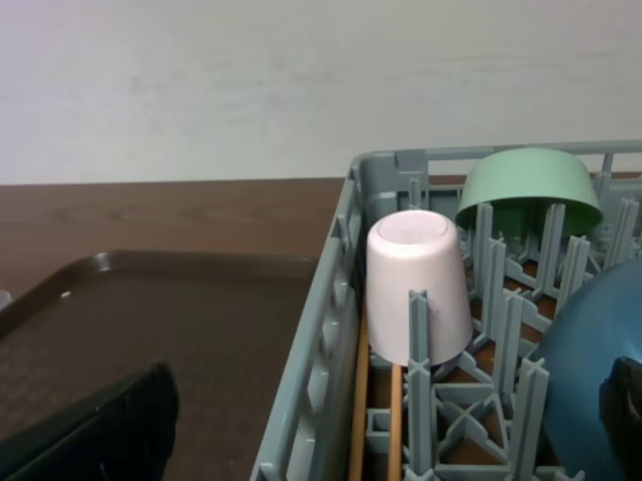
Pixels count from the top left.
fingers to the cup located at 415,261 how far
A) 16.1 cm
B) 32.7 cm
A

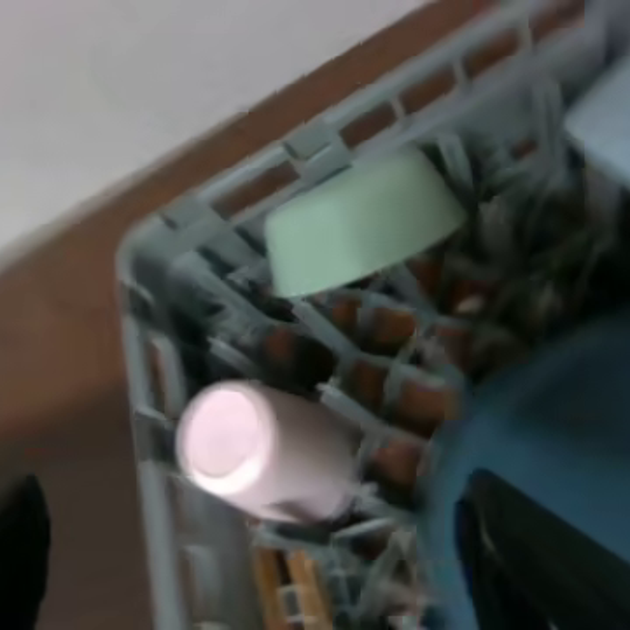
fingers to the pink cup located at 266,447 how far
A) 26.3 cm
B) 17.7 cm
B

